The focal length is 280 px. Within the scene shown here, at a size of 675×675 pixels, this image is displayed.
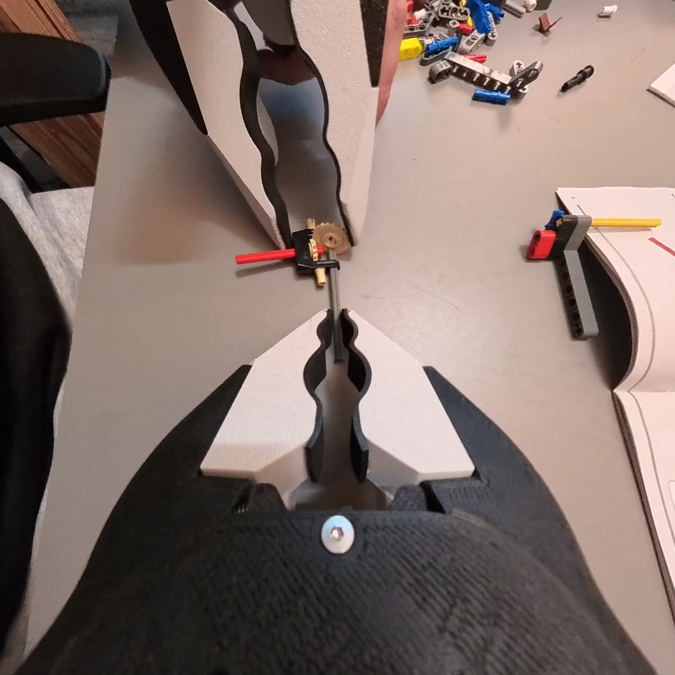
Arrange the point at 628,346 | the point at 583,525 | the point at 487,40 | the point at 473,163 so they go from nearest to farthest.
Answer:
the point at 583,525, the point at 628,346, the point at 473,163, the point at 487,40

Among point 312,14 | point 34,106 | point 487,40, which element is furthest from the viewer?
point 34,106

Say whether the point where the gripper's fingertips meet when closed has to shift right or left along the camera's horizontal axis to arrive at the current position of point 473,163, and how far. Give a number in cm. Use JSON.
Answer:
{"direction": "right", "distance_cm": 8.9}

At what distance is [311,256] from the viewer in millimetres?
154

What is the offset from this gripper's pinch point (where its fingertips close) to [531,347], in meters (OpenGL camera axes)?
(0.104, -0.020, 0.001)

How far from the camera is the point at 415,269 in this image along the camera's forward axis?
0.538 ft

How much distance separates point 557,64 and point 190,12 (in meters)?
0.26

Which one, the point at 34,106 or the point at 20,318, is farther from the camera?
the point at 34,106

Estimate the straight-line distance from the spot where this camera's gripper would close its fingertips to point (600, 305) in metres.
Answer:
0.15

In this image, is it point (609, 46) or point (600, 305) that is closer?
point (600, 305)

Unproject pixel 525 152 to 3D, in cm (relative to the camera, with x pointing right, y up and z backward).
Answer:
(12.5, 12.3, -18.8)

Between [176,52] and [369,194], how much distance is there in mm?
109

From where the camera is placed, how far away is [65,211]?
9.47 inches

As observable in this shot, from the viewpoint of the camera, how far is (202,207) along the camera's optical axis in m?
0.17

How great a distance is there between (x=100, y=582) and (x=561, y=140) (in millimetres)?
295

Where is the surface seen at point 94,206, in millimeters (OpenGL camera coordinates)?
(-148, 80, -173)

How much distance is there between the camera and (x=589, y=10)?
227 mm

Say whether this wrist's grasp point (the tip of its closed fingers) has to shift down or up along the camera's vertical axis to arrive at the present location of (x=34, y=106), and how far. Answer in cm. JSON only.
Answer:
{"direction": "up", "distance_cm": 18.3}

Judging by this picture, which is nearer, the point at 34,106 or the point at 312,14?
the point at 312,14

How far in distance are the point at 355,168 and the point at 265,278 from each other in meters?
0.07

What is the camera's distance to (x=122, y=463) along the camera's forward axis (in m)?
0.13

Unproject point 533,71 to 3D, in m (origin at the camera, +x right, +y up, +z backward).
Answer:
(0.128, 0.173, -0.185)

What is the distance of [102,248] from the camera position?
16.5 cm

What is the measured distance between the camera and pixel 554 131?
0.634 feet

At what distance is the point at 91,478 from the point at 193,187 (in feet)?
0.55

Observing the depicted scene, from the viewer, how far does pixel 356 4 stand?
3.97 inches

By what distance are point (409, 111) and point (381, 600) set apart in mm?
253
